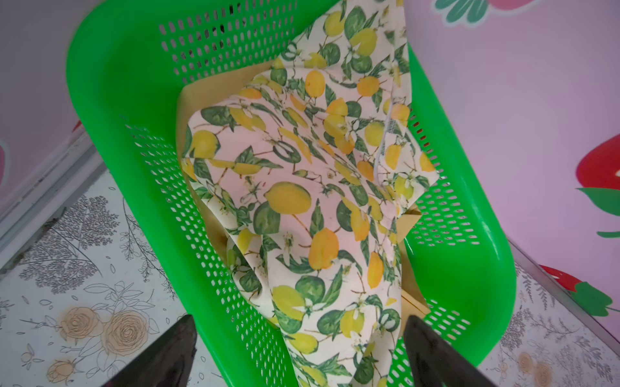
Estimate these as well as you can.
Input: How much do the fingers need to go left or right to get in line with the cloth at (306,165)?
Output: right by 0.3 cm
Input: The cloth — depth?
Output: 14.9 cm
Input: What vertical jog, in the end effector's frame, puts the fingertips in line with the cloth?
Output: up by 4.0 cm
